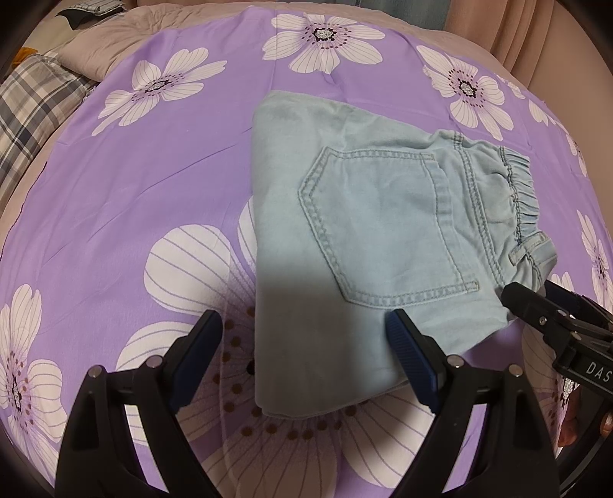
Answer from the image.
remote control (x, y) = not in frame
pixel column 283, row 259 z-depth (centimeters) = 10.3
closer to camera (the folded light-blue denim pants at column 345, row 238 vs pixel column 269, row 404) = pixel column 269, row 404
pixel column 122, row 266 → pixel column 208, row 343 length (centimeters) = 10.7
